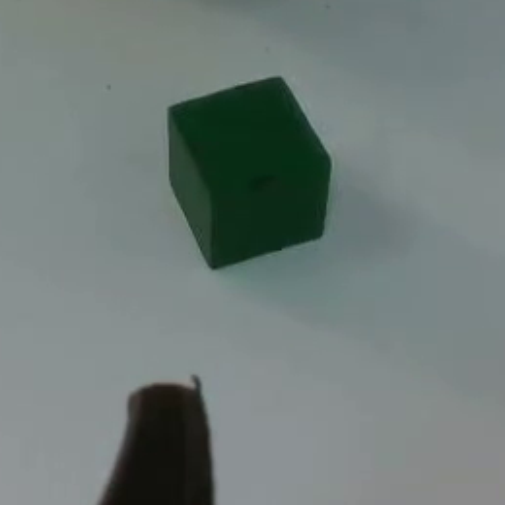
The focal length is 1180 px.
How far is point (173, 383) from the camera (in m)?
0.44
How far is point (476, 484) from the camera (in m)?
0.41
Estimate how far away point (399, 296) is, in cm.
45.7
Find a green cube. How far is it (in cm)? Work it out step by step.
Location: (247, 160)
Endpoints: (226, 89), (273, 249)
Size in the image = √((273 − 226)² + (249 − 89)²) = 167 px
Physical size ≈ 6.6 cm
Distance from the camera = focal length × physical size ÷ size in the image = 1180 × 6.6 ÷ 167 = 46.6 cm
